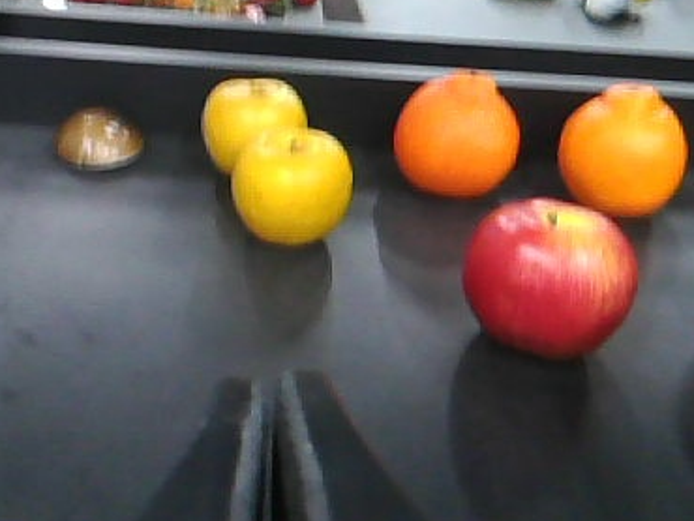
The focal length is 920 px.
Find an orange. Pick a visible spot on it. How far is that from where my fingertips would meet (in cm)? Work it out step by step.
Where the fingertips would meet: pixel (280, 437), depth ≈ 12.0 cm
Orange: pixel (623, 147), depth ≈ 68.9 cm
Ahead = object depth − fingertip depth = 68.9 − 12.0 = 56.9 cm
Right of the fingertips ≈ 25.7 cm
Down from the fingertips ≈ -7.5 cm
Distance = √(ahead² + right² + down²) = √(56.9² + 25.7² + (-7.5)²) = 62.9 cm
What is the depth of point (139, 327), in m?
0.555
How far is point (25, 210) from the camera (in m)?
0.671
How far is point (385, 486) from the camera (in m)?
0.087
